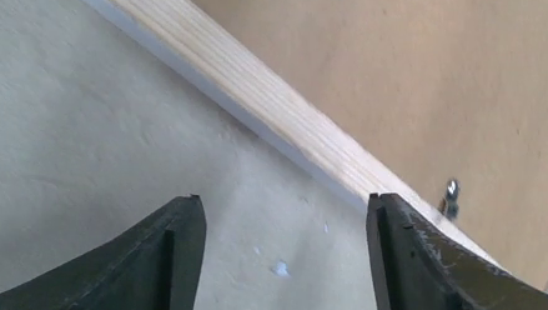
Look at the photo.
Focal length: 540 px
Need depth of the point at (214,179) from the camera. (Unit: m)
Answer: 0.180
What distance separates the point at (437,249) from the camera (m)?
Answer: 0.101
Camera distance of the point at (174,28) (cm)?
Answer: 15.5
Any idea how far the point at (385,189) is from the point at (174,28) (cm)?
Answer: 9.1
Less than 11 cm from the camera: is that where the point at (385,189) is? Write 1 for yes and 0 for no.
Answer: 0
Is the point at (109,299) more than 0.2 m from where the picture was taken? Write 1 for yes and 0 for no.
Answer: 0
